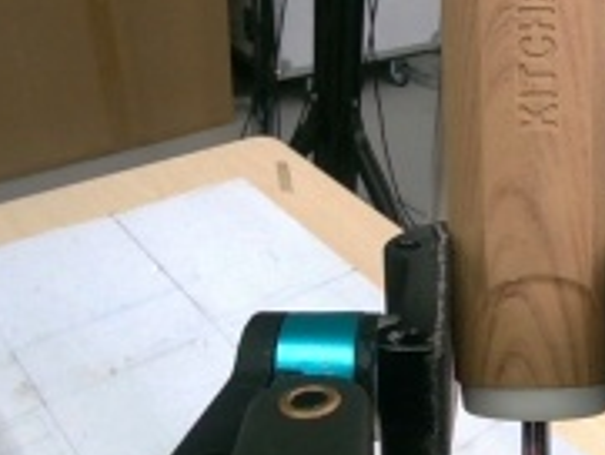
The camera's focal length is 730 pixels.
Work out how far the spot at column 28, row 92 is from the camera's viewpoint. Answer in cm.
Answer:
~194.3 cm
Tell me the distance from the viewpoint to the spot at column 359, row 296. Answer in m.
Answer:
~0.606 m
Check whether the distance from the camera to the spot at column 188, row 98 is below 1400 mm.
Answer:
No
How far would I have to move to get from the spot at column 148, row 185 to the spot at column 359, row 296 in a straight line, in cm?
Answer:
~28.4 cm
